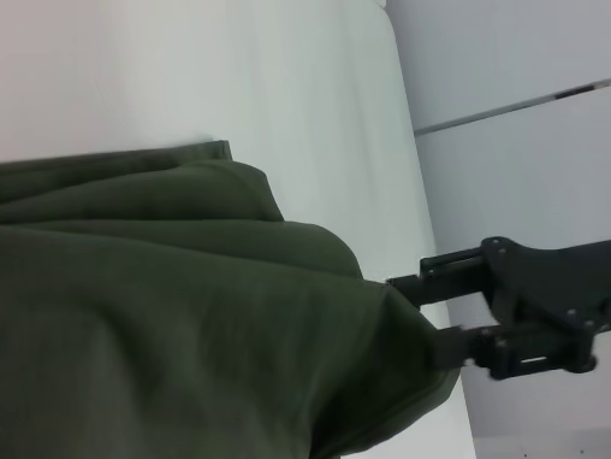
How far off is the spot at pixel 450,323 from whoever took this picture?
83.7 centimeters.
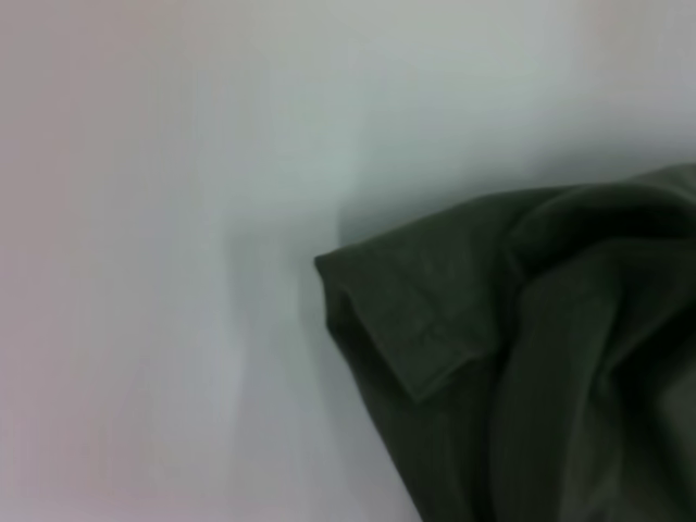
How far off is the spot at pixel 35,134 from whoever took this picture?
19.8 centimeters.
